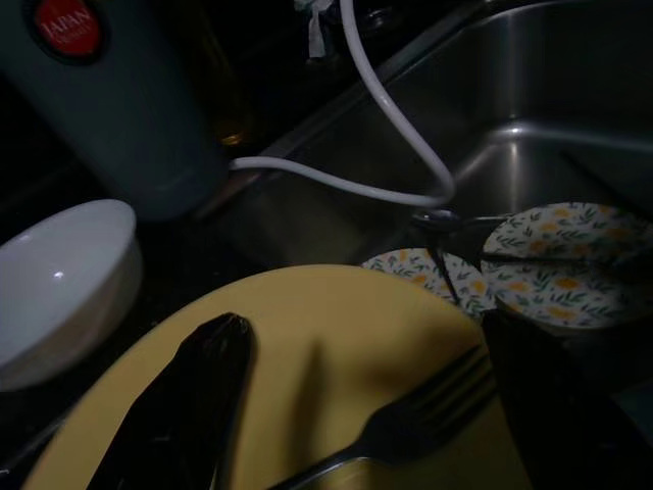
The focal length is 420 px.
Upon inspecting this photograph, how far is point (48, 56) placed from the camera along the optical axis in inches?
10.77

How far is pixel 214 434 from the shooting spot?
8.0 cm

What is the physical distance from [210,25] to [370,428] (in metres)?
0.377

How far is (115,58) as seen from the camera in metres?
0.287

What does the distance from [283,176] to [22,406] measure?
0.911 feet

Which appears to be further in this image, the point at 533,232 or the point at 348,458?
the point at 533,232

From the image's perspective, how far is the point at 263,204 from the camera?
0.420 m

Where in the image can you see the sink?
(551, 113)

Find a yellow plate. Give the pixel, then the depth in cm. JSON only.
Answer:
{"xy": [337, 338], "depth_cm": 16.4}

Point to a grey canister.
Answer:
[113, 113]

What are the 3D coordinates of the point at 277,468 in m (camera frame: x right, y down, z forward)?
(-0.018, 0.075, 0.137)

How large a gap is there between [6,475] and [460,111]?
564 millimetres

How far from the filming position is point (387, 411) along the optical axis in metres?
0.137

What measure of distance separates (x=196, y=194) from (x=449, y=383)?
0.963 ft

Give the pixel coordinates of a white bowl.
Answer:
(61, 281)

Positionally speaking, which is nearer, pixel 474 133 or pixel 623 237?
pixel 623 237

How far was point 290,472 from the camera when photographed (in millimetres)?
136

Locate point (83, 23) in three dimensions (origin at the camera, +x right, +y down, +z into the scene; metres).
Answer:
(-0.163, -0.144, 0.270)

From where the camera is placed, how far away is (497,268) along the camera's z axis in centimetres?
47.1

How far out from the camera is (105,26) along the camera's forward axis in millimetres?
277

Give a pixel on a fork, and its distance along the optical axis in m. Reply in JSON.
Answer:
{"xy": [408, 423], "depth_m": 0.132}

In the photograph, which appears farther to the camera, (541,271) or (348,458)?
(541,271)
